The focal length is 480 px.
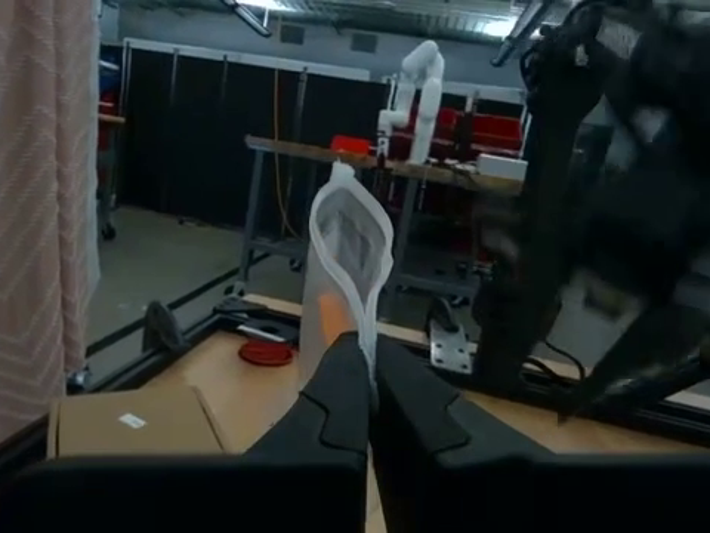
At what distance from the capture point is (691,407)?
0.616 metres

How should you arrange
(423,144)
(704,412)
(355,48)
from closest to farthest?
(704,412)
(423,144)
(355,48)

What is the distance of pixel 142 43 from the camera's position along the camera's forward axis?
14.668 feet

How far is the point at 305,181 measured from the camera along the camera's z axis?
3.648 m

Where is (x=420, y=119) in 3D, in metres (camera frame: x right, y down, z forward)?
(0.333, -0.759, 2.500)

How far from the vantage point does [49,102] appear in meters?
0.984

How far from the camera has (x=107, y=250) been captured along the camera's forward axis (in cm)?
338.6

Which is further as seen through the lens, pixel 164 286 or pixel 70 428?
pixel 164 286

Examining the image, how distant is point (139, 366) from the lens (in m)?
0.460

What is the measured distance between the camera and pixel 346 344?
0.097 m

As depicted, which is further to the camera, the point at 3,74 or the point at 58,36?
the point at 58,36

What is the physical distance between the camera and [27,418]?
3.485 ft

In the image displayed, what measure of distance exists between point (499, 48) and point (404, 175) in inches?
120.53

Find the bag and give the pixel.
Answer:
(351, 253)

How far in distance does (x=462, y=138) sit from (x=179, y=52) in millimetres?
2772

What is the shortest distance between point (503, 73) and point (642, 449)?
497.4 cm

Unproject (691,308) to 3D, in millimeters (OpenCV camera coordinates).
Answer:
(167, 21, 247)

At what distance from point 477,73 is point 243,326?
4960 mm
